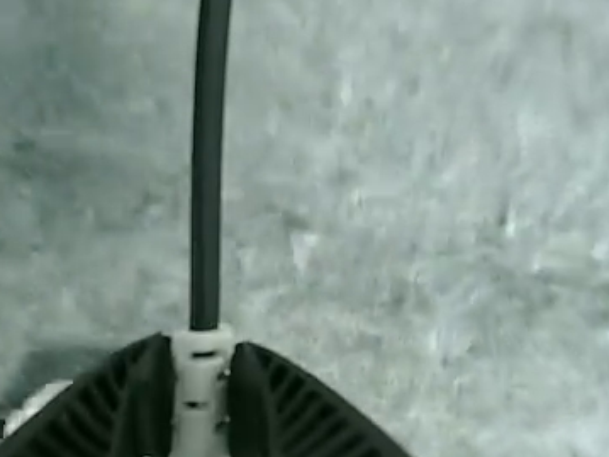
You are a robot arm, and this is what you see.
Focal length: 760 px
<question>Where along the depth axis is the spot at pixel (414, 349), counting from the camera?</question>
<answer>20.3 cm or so.</answer>
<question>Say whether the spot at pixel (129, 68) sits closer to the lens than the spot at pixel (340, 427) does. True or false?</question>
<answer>False.</answer>
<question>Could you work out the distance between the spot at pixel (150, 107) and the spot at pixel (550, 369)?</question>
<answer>My estimate is 12.4 cm.</answer>
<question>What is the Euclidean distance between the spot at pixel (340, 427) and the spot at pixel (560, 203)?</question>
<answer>It comes to 11.8 cm.</answer>
